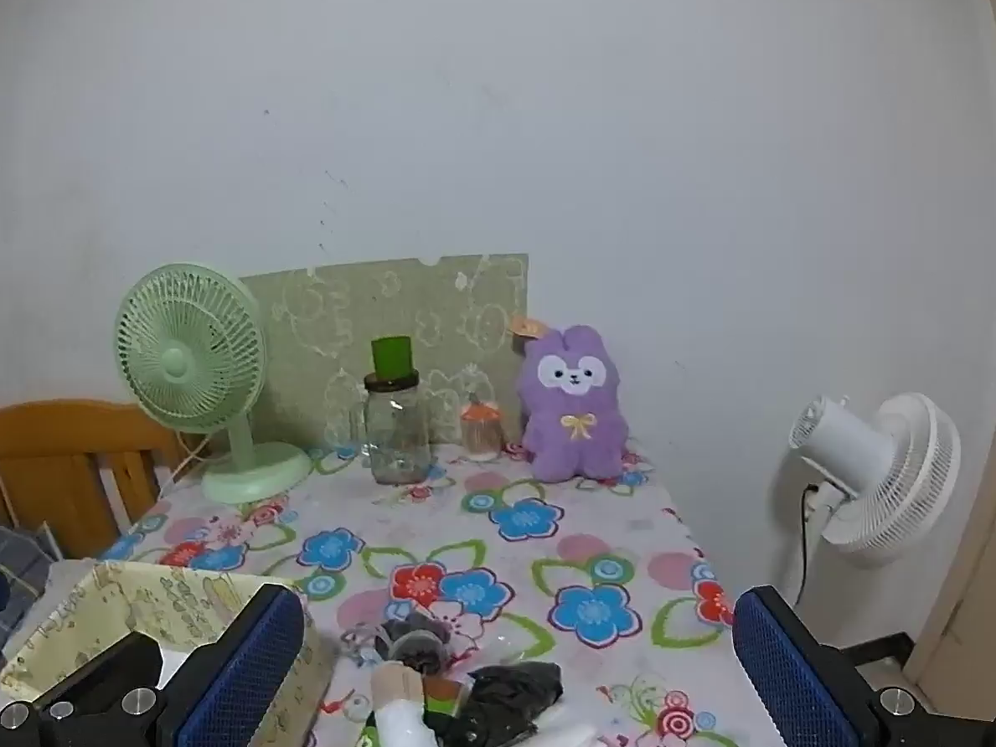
To fit around the purple plush rabbit at [570, 380], the fingers should spread 0.123 metres.
From the viewpoint of this photo, the green desk fan at [188, 338] is 0.491 metres away.
From the lens, the purple plush rabbit at [570, 380] is about 0.668 metres away.
